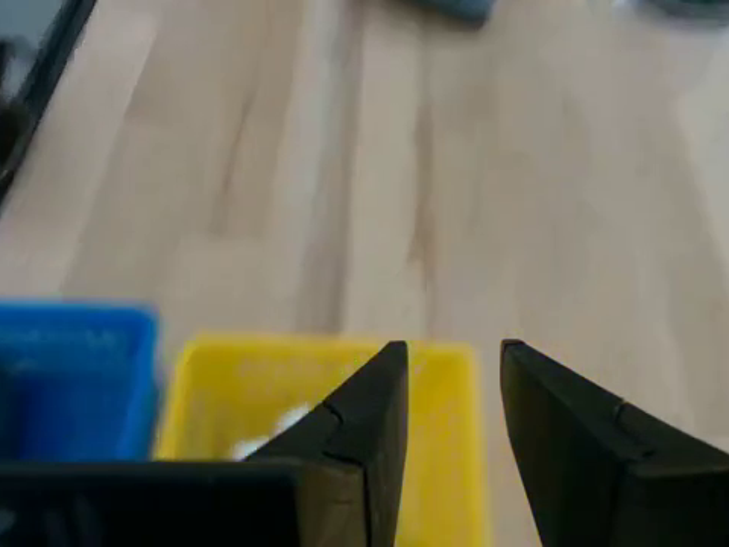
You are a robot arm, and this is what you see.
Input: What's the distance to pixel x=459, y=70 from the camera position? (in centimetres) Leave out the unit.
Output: 35.0
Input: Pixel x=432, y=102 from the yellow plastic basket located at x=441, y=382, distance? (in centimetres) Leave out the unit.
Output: 20.9
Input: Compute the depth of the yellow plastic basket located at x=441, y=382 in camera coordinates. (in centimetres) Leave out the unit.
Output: 20.3
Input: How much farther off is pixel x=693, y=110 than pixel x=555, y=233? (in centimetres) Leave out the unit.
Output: 6.1
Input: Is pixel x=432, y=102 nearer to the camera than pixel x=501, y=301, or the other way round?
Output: pixel x=501, y=301
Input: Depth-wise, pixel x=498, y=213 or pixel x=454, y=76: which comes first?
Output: pixel x=498, y=213
